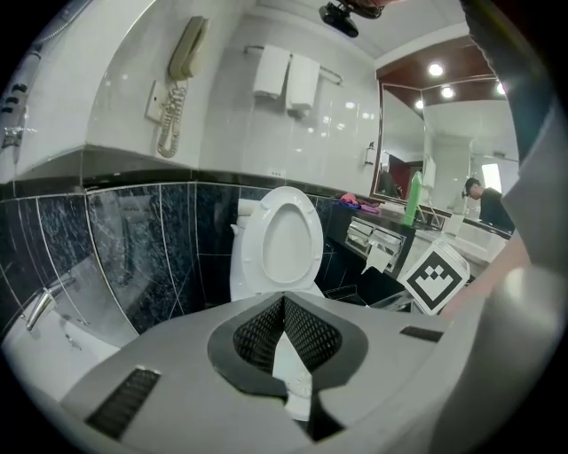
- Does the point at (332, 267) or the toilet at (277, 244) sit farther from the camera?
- The point at (332, 267)
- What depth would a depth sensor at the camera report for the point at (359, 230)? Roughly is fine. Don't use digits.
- Twenty-five inches
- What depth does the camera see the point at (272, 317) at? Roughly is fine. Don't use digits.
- Three inches
